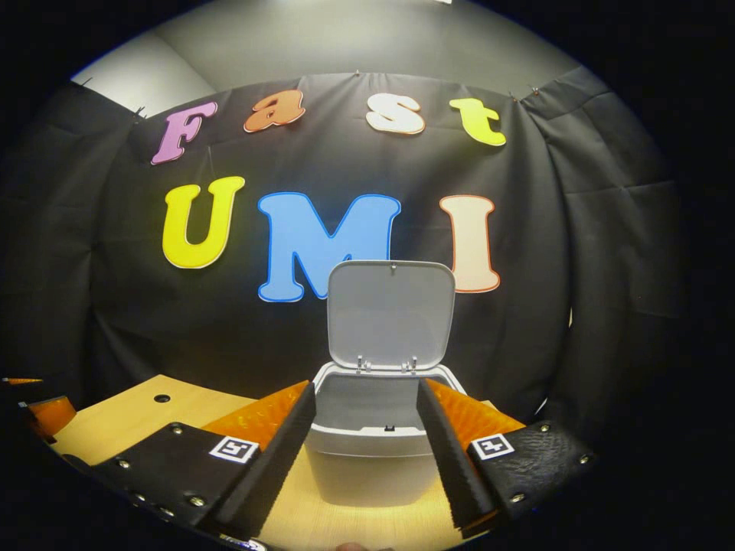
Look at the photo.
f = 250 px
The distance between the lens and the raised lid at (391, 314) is 36.3 centimeters.
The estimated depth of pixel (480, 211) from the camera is 60.0 centimeters.
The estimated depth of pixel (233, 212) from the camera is 56.0 centimeters.
